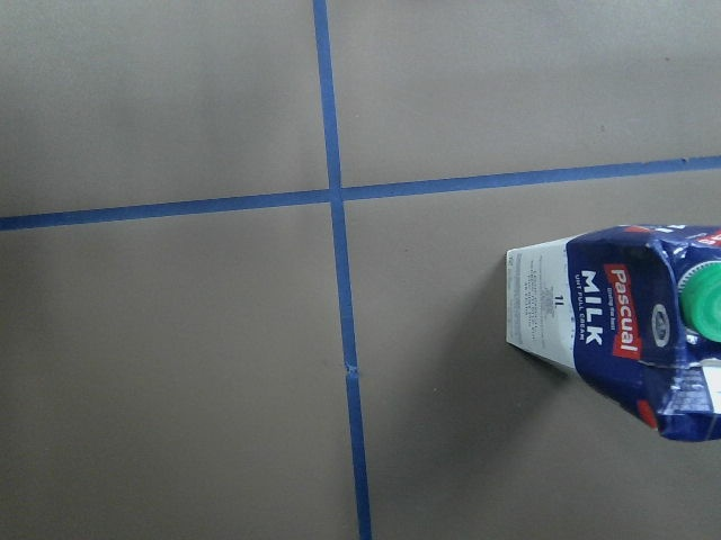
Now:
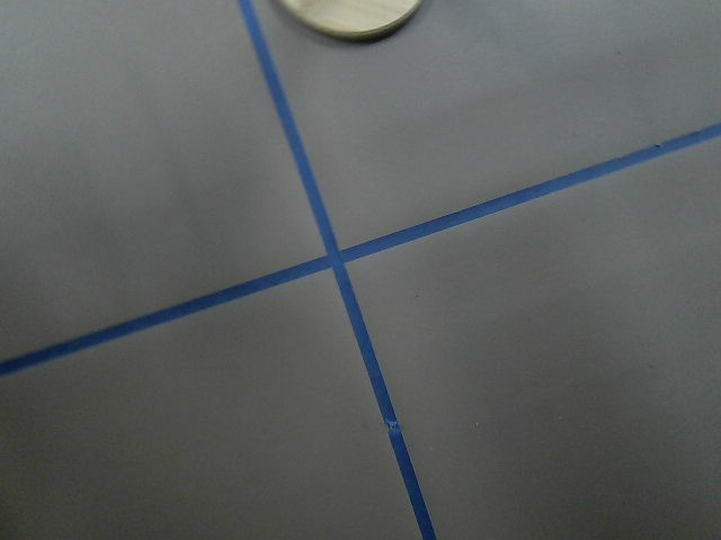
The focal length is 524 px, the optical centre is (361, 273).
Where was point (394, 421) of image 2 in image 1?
[354, 366]
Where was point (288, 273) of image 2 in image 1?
[288, 198]
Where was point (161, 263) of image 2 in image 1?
[170, 159]
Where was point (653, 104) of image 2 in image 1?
[690, 117]
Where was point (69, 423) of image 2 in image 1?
[50, 288]
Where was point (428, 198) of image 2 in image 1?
[440, 158]
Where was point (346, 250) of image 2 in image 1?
[348, 188]
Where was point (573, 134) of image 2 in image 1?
[601, 128]
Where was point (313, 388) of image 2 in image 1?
[284, 314]
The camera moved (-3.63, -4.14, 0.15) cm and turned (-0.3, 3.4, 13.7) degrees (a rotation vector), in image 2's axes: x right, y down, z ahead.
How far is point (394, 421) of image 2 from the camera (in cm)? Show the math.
In image 1: (354, 366)
Lens distortion: small
Corrected for the turn = (354, 366) rotated by (0.3, -3.4, -13.7) degrees = (345, 366)
Shift in y = 366 − 421 = -55 px
Pixels from centre = 366 − 273 = 93 px
Depth = (focal length × move down − pixels from centre × move ahead) / shift = (524 × (-4.14) − 93 × 0.15) / (-55) = (-2169.36 − 13.95) / (-55) = -2183.31 / (-55) = 39.7 cm
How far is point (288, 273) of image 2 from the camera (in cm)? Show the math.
In image 1: (288, 198)
Lens distortion: small
Corrected for the turn = (288, 198) rotated by (0.3, -3.4, -13.7) degrees = (240, 218)
Shift in y = 218 − 273 = -55 px
Pixels from centre = 218 − 273 = -55 px
Depth = (focal length × move down − pixels from centre × move ahead) / shift = (524 × (-4.14) − (-55) × 0.15) / (-55) = (-2169.36 − (-8.25)) / (-55) = -2161.11 / (-55) = 39.3 cm
